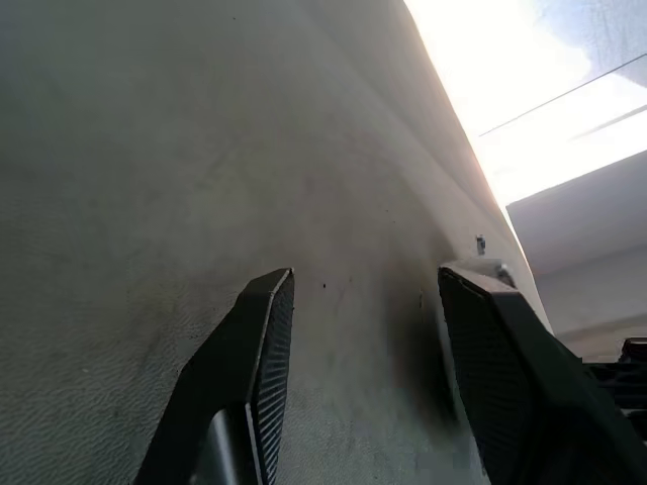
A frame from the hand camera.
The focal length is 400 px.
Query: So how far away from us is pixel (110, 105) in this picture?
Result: 0.106 m
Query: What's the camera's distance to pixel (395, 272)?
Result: 0.218 m
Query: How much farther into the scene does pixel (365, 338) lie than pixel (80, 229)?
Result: 0.079 m
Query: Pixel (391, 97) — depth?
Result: 0.363 m
